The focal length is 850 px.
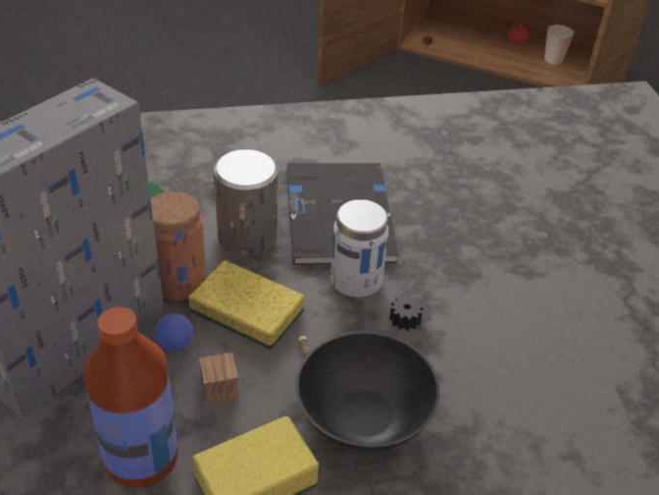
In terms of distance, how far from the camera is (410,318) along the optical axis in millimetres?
950

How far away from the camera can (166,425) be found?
0.77 metres

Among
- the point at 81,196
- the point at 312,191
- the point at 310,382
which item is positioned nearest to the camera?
the point at 81,196

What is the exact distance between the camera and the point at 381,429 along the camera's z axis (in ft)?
2.81

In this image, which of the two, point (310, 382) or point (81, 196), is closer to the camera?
point (81, 196)

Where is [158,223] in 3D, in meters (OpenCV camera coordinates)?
(-0.180, -0.025, 0.904)

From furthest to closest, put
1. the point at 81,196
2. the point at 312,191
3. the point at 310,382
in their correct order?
the point at 312,191 → the point at 310,382 → the point at 81,196

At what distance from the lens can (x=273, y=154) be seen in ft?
3.93

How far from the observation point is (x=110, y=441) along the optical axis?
2.487ft

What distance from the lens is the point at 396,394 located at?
888 millimetres

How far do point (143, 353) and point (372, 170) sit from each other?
531 mm

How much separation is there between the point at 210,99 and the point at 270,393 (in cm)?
161.9

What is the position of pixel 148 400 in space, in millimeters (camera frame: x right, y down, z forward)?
(-153, 129, 728)

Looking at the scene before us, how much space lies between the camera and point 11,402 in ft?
2.79

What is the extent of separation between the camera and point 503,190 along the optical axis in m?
1.17

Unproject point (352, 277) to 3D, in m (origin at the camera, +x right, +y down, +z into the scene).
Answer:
(0.026, 0.034, 0.971)

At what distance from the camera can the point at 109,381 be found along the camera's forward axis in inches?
27.96

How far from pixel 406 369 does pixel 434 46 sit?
6.344ft

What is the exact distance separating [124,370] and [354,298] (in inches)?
13.95

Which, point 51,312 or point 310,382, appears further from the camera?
point 310,382

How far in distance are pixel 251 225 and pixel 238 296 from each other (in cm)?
9.5

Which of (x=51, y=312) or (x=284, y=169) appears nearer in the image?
(x=51, y=312)

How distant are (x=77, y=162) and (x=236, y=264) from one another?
0.31 meters
